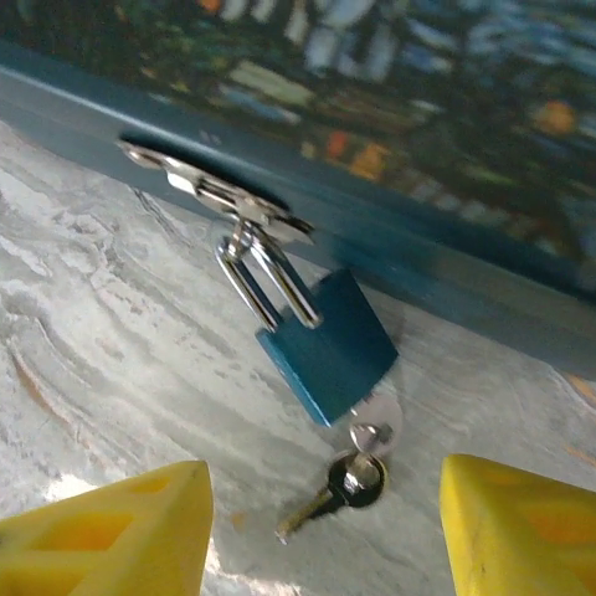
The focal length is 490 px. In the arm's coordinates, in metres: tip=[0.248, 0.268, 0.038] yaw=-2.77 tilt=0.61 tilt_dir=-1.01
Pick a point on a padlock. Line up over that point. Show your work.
Padlock: at (325, 344)
Where the gripper would land: (337, 461)
Error right in the picture ≈ 0.000 m
Error up in the picture ≈ 0.027 m
Picture right, in the arm's axes = (cos(yaw), sin(yaw)) = (cos(-2.77), sin(-2.77)) = (-0.932, -0.363)
Picture up, in the arm's axes = (-sin(yaw), cos(yaw)) = (0.363, -0.932)
Move = error right * picture right + error up * picture up = 0.000 * (-0.932, -0.363) + 0.027 * (0.363, -0.932) = (0.010, -0.025) m
New position = tip + move = (0.248, 0.268) + (0.010, -0.025) = (0.258, 0.243) m
Length of the move = sqrt(0.010^2 + (-0.025)^2) = 0.027 m
Lined up before the move (within 0.02 m)? 0.027 >= 0.02, so no
